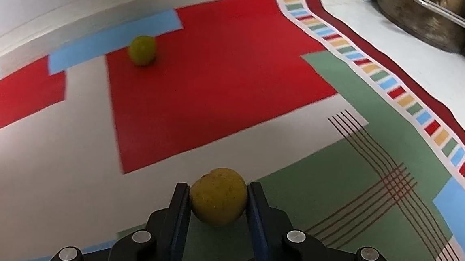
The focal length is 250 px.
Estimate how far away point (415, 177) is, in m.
0.131
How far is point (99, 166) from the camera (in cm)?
15.4
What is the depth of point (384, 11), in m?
0.310
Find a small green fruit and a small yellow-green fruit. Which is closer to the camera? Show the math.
Small green fruit: at (141, 50), depth: about 21.4 cm
Small yellow-green fruit: at (220, 196), depth: about 10.3 cm
Comparison: 10.3 < 21.4
Closer: small yellow-green fruit
